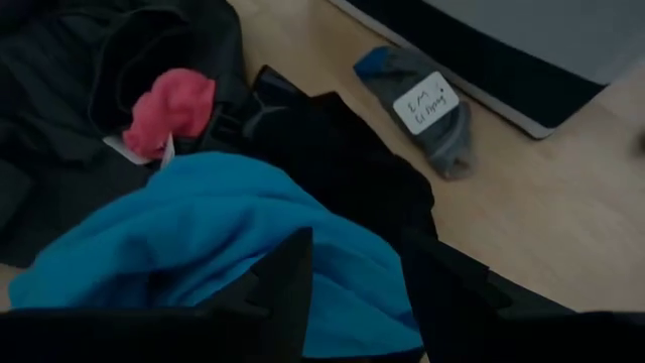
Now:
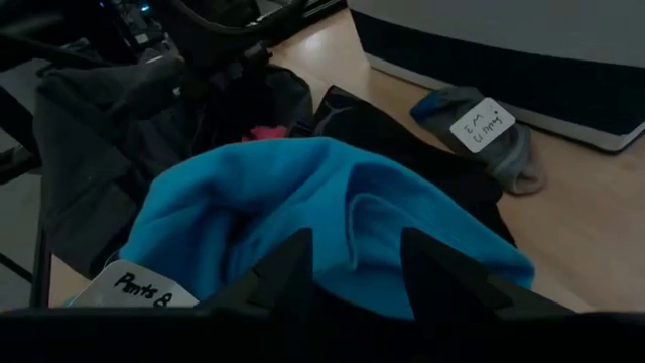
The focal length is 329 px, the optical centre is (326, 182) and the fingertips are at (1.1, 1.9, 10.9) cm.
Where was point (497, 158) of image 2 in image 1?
[435, 143]
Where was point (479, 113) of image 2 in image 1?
[424, 90]
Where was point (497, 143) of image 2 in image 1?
[438, 126]
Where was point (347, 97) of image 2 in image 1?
[282, 89]
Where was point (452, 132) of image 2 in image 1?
[394, 109]
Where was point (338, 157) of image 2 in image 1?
[269, 220]
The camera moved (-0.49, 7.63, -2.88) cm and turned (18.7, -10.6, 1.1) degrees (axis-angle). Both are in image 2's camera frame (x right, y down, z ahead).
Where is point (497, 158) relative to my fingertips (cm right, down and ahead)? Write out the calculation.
In image 1: (435, 143)
Lens distortion: small
With the camera's turn undone = (435, 143) rotated by (-18.7, 10.6, -1.1) degrees = (511, 250)
Parallax in y = 250 - 158 = 92 px
Pixels from centre = 250 - 182 = 68 px
Depth = (focal length * move down - pixels from centre * move ahead) / parallax = (329 * 7.63 - 68 * (-2.88)) / 92 = (2510.27 - (-195.84)) / 92 = 2706.11 / 92 = 29.4 cm
Right of the camera = (x - centre x) * depth / focal length = (497 - 326) * 29.4 / 329 = 15.3 cm
Down from the camera = (y - centre y) * depth / focal length = (158 - 182) * 29.4 / 329 = -2.1 cm
From the fingertips = (right, down, depth) - fingertips = (15.3, -2.1, 29.4) - (1.1, 1.9, 10.9) = (14.2, -4.0, 18.5) cm
Between the fingers? no
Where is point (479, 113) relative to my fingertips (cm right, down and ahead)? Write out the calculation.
In image 1: (424, 90)
Lens distortion: small
With the camera's turn undone = (424, 90) rotated by (-18.7, 10.6, -1.1) degrees = (489, 195)
Parallax in y = 195 - 113 = 82 px
Pixels from centre = 195 - 182 = 13 px
Depth = (focal length * move down - pixels from centre * move ahead) / parallax = (329 * 7.63 - 13 * (-2.88)) / 82 = (2510.27 - (-37.44)) / 82 = 2547.71 / 82 = 31.1 cm
Right of the camera = (x - centre x) * depth / focal length = (479 - 326) * 31.1 / 329 = 14.5 cm
Down from the camera = (y - centre y) * depth / focal length = (113 - 182) * 31.1 / 329 = -6.5 cm
From the fingertips = (right, down, depth) - fingertips = (14.5, -6.5, 31.1) - (1.1, 1.9, 10.9) = (13.4, -8.4, 20.2) cm
Between the fingers? no
